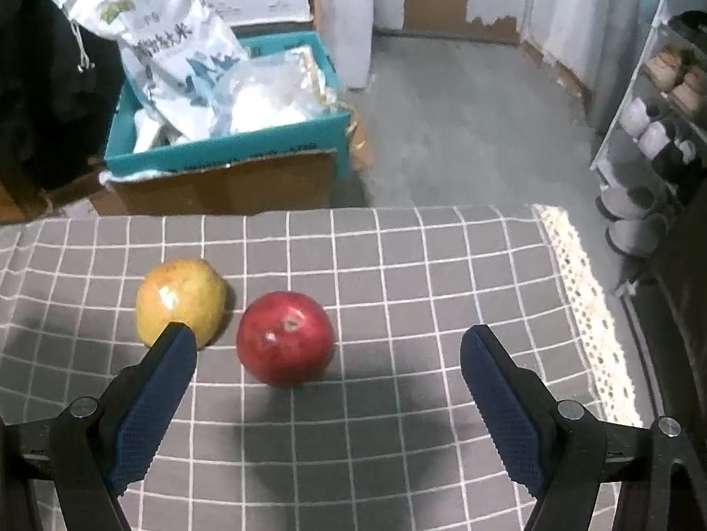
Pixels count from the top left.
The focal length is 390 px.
Which side, left or right, should the arm veer to deliberately nudge the yellow-green mango? left
To set a cup down right next to the yellow-green mango, which side of the image should it go on, right or left? left
